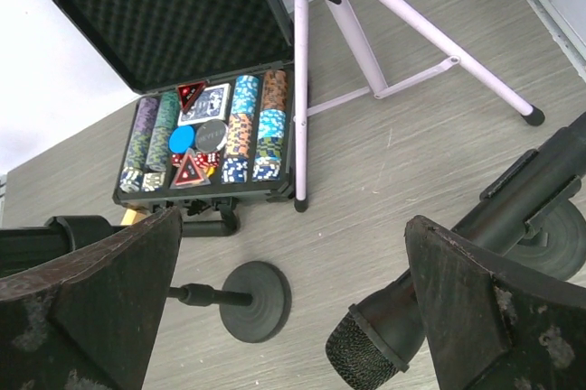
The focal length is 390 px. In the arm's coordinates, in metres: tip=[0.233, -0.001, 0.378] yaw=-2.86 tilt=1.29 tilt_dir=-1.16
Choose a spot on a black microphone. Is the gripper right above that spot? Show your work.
Black microphone: at (374, 340)
Spot straight below the gripper: (431, 294)
Gap right in the image ≈ -0.001 m
Gap up in the image ≈ -0.046 m
Image right, in the arm's axes = (cos(yaw), sin(yaw)) = (cos(-2.86), sin(-2.86)) = (-0.961, -0.278)
Image up, in the arm's axes = (-sin(yaw), cos(yaw)) = (0.278, -0.961)
Move = gap right · image right + gap up · image up = -0.001 · (-0.961, -0.278) + (-0.046) · (0.278, -0.961) = (-0.012, 0.044) m
New position = tip + move = (0.233, -0.001) + (-0.012, 0.044) = (0.221, 0.043) m
Length of the move = √((-0.012)² + 0.044²) = 0.046 m
Lined up (within 0.02 m)? 0.046 ≥ 0.02, so no
